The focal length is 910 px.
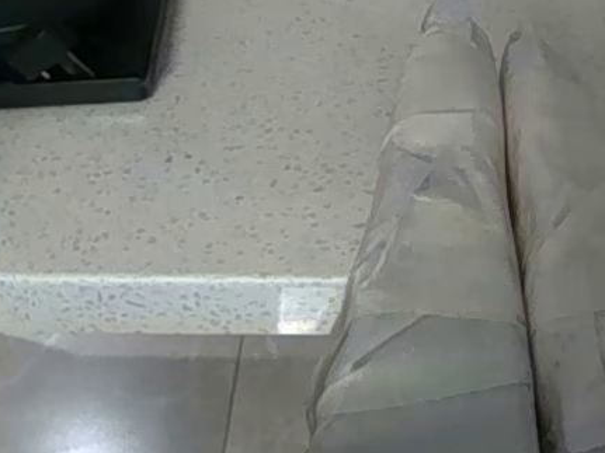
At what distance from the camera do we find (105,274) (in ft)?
1.231

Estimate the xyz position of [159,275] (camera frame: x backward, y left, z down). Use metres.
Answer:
(-0.372, 0.055, 0.018)

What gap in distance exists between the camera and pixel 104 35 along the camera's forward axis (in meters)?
0.466

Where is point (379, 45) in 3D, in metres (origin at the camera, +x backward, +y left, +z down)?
(-0.454, -0.040, -0.092)

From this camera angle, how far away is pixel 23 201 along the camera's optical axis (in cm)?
40.2

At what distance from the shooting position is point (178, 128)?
1.396ft

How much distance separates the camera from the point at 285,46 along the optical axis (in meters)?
0.458

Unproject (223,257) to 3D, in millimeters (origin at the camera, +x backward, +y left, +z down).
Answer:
(-375, 30, 11)

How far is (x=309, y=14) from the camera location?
474mm

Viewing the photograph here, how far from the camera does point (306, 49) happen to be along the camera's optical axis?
457mm

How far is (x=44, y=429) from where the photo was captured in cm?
132.4

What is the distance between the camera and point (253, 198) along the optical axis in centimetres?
39.4

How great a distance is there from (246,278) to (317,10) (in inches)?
6.93
